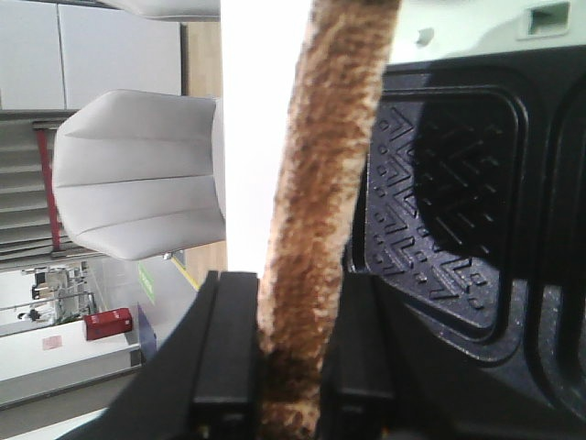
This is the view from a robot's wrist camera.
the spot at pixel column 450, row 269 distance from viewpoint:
21.1 cm
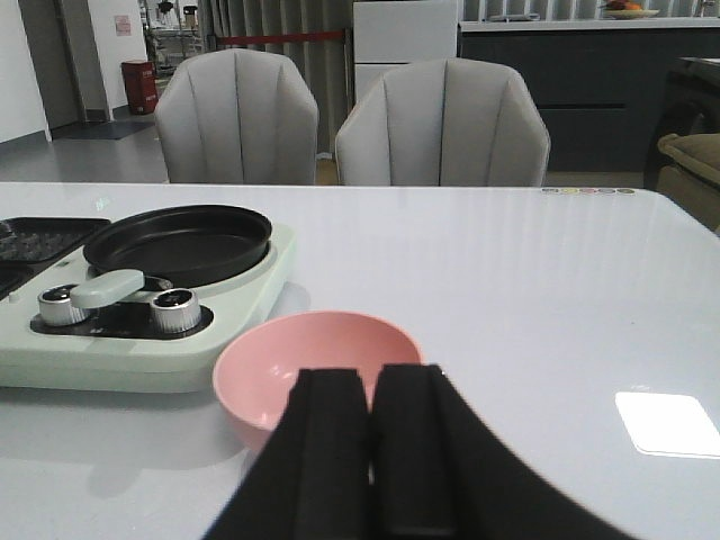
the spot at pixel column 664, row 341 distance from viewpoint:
47.0 cm
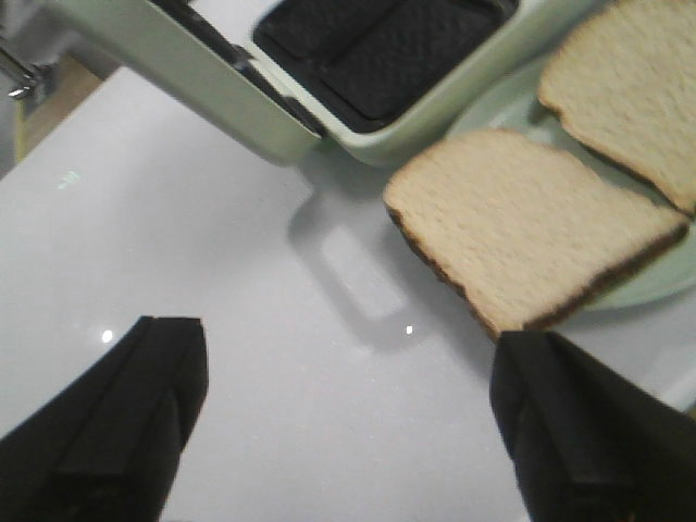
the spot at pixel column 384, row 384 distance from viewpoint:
31.0 cm
